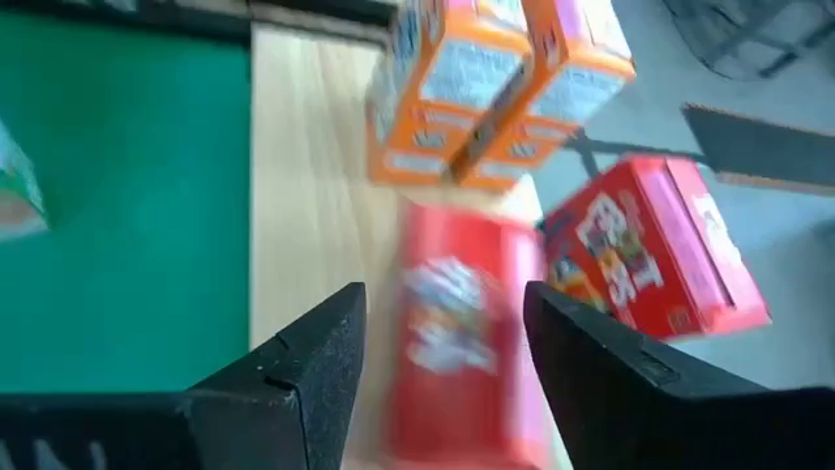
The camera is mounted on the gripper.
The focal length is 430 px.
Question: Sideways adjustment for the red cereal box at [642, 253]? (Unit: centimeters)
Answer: right by 7.9

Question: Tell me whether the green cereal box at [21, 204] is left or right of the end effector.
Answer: left

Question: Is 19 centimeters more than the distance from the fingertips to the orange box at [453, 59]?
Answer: Yes

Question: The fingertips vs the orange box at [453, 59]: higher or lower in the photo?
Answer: Lower

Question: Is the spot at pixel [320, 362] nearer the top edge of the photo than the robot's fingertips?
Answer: No

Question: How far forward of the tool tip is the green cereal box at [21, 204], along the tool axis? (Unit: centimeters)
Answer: 10.1

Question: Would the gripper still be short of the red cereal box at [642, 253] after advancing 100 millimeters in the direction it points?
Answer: No

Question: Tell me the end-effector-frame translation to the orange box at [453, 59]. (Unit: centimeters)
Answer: right by 0.5 / up by 6.1 / forward by 9.8

